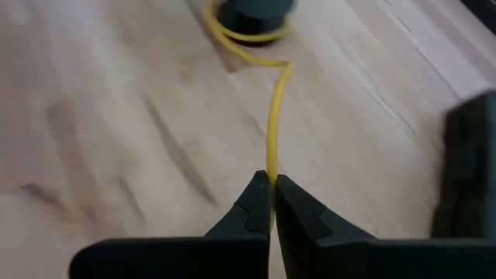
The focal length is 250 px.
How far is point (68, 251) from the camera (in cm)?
14.3
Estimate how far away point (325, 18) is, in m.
0.268
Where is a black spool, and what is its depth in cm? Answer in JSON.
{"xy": [249, 16], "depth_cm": 21.6}
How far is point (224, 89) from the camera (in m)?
0.206
